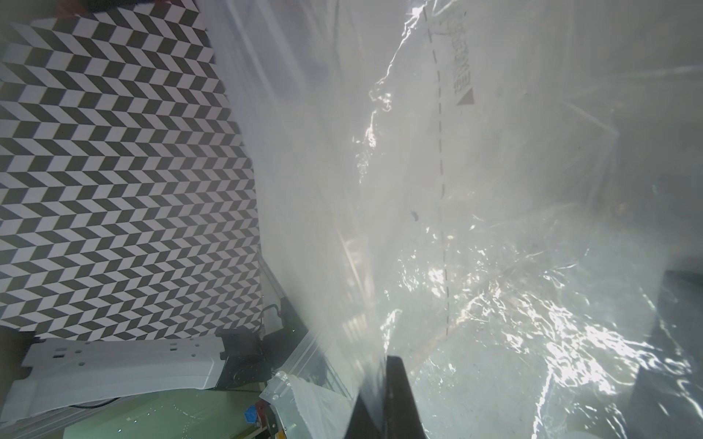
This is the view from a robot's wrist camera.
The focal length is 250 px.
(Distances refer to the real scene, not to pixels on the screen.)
**Question:** Tell me the distance between the spot at (144,209) and the spot at (586,166).
**Answer:** 67.1 centimeters

**Question:** Tell me the distance between the spot at (187,281) and the spot at (64,52).
**Answer:** 44.7 centimeters

**Question:** Tell me the distance between the spot at (131,249) and the spot at (114,229).
**Answer:** 5.2 centimeters

**Question:** I'm checking: the spot at (499,371) further than 30 centimeters from the camera? Answer yes or no.
**Answer:** no

**Question:** From where this photo was taken, how far away is the spot at (64,52)?
**Answer:** 36.7 centimeters

